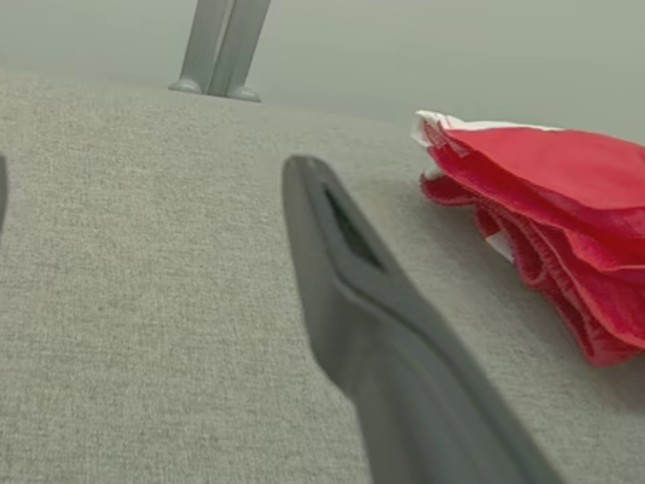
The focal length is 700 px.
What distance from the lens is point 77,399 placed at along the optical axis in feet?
0.74

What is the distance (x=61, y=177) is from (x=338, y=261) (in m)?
0.26

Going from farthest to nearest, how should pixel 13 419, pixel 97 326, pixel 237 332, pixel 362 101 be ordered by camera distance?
pixel 362 101 → pixel 237 332 → pixel 97 326 → pixel 13 419

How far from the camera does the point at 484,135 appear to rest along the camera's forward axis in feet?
1.21

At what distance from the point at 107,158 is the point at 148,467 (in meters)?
0.17

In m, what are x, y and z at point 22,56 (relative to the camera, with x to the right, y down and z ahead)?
(-0.312, -0.197, 0.679)

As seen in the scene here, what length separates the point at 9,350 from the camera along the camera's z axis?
0.751 ft

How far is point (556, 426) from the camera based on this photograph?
30.1 cm

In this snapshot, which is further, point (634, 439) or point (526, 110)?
point (526, 110)

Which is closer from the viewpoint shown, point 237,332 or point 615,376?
point 237,332

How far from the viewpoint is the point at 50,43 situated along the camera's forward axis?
0.68 metres

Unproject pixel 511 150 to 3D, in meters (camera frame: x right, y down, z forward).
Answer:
(0.088, -0.046, 0.364)

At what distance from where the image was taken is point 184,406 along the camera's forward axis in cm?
24.1

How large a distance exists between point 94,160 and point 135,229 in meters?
0.06

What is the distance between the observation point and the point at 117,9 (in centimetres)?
67.9

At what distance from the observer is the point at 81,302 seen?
25.8 cm

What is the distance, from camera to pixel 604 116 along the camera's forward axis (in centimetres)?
95.3

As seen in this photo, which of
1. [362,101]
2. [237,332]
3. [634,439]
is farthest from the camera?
[362,101]

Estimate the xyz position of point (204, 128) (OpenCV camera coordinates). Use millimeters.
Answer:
(-66, -66, 405)

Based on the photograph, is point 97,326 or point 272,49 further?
point 272,49

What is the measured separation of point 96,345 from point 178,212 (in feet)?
0.30

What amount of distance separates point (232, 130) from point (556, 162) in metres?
0.17

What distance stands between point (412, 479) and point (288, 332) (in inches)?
8.46
